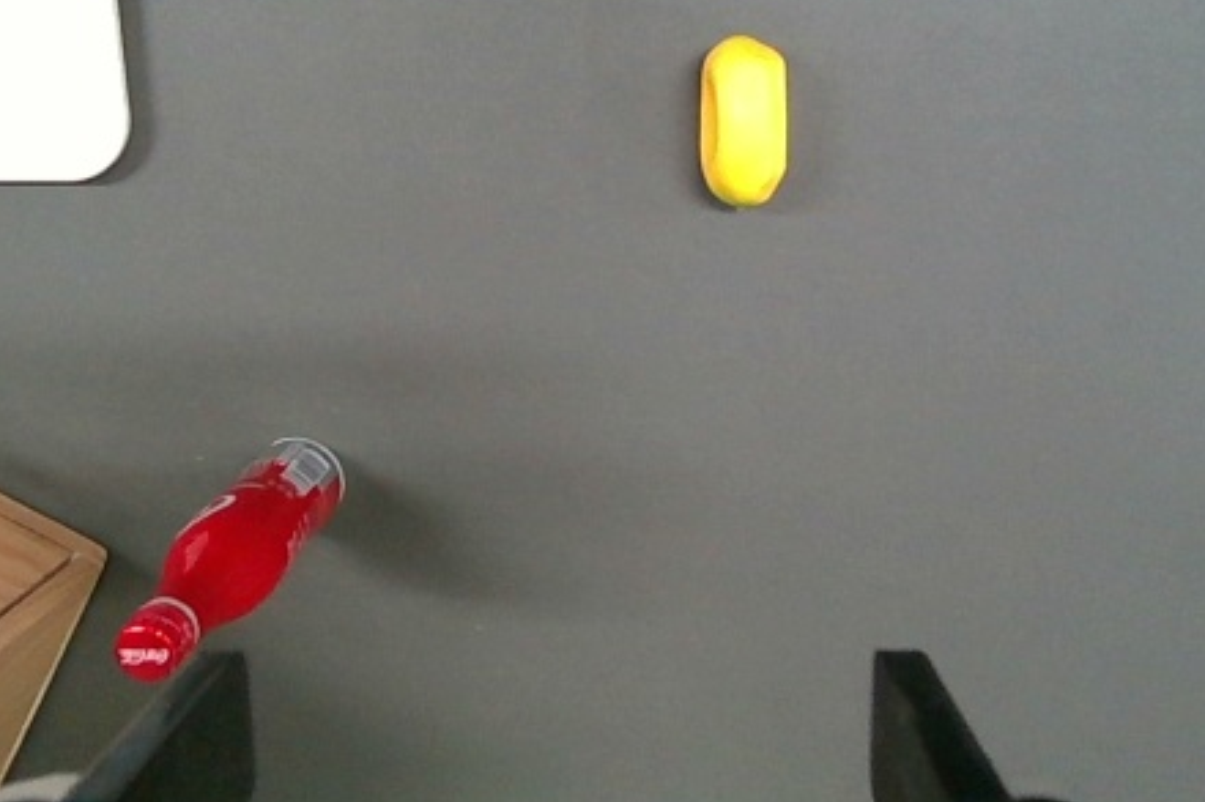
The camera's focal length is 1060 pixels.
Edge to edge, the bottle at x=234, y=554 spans 2.0 inches.
